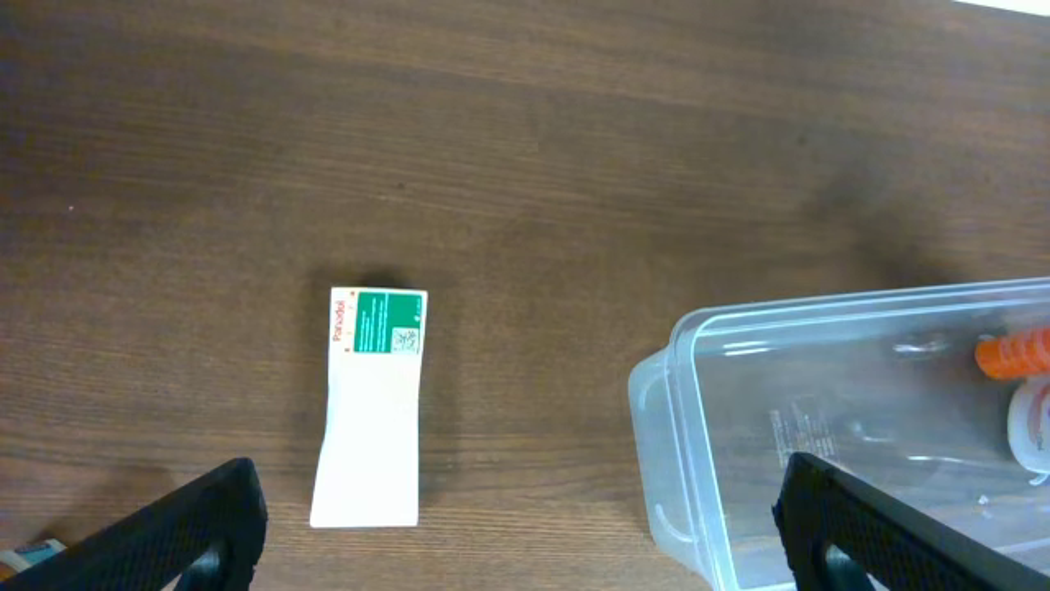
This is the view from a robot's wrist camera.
How wide do my fingers need to spread to hold the white box?
A: 46 mm
B: 77 mm
A
Depth estimate for the white box, please.
A: 151 mm
B: 84 mm
C: 271 mm
C
longest dimension the white box
A: 120 mm
B: 78 mm
C: 185 mm
D: 286 mm
A
